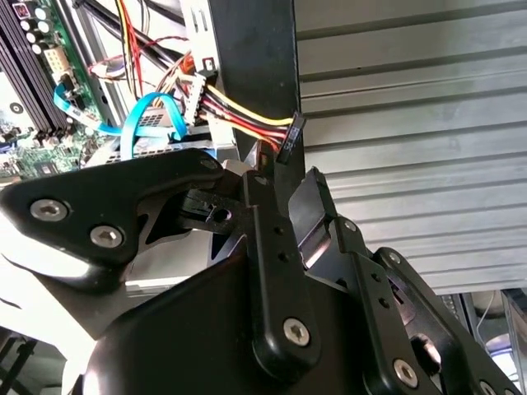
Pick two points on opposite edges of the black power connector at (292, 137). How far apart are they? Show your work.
True size ~ 2.3 cm
Opposite edges: (281, 163), (302, 115)
Apparent size = sqrt((302 - 281)**2 + (163 - 115)**2) = 52 px
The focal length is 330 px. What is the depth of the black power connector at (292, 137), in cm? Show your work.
Depth = focal length * true size / apparent size = 330 * 2.3 / 52 = 14.6 cm
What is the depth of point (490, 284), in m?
0.513
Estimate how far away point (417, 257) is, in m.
0.477
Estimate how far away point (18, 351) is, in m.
1.842
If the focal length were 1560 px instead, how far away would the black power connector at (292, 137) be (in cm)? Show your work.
Depth = focal length * true size / apparent size = 1560 * 2.3 / 52 = 69.0 cm
